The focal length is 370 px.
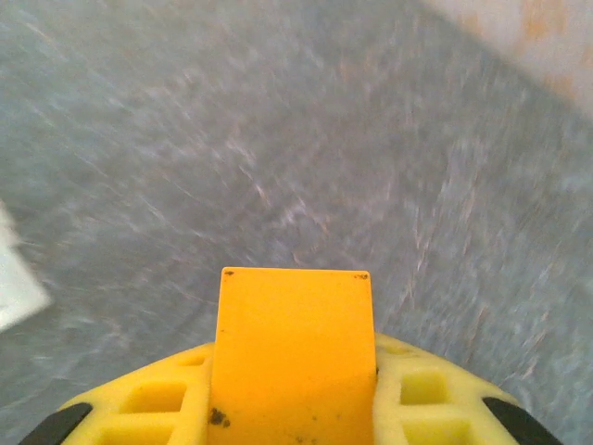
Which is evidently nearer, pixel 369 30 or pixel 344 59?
pixel 344 59

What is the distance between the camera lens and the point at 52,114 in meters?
0.257

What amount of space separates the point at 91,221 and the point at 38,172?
0.169 feet

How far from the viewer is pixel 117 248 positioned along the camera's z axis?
0.213 meters

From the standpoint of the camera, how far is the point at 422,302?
0.231 m

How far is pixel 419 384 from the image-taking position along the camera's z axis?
2.71 inches

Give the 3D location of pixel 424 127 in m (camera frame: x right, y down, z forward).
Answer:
(0.120, -0.086, 0.326)

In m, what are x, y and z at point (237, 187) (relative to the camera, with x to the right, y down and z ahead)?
(-0.037, -0.025, 0.252)

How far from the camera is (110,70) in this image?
0.291m

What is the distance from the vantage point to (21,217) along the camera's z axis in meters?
0.212

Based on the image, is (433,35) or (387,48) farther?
(433,35)

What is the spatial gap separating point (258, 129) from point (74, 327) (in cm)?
18.4

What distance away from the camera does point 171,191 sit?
0.241 meters

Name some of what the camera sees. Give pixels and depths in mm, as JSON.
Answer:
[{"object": "orange brick", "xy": [295, 343], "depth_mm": 71}]

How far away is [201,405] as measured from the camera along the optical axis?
6.1 cm

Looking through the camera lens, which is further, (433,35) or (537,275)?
(433,35)

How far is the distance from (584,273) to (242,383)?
0.992 feet

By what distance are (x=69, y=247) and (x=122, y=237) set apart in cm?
2.8
